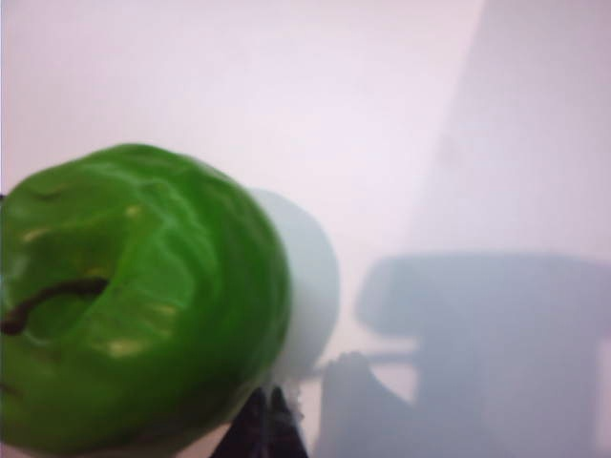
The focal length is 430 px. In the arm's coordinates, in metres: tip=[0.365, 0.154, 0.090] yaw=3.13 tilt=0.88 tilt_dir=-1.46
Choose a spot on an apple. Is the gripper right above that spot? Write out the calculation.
Apple: at (135, 306)
Spot straight below the gripper: (309, 389)
Gap right in the image ≈ -0.022 m
Gap up in the image ≈ 0.017 m
Image right, in the arm's axes = (cos(yaw), sin(yaw)) = (cos(3.13), sin(3.13)) = (-1.000, 0.012)
Image up, in the arm's axes = (-sin(yaw), cos(yaw)) = (-0.012, -1.000)
Move = gap right × image right + gap up × image up = -0.022 × (-1.000, 0.012) + 0.017 × (-0.012, -1.000) = (0.022, -0.017) m
Goal = tip + move = (0.365, 0.154) + (0.022, -0.017) = (0.387, 0.137) m
Length of the move = √(0.022² + (-0.017)²) = 0.028 m
Lined up (within 0.02 m)? 0.028 ≥ 0.02, so no
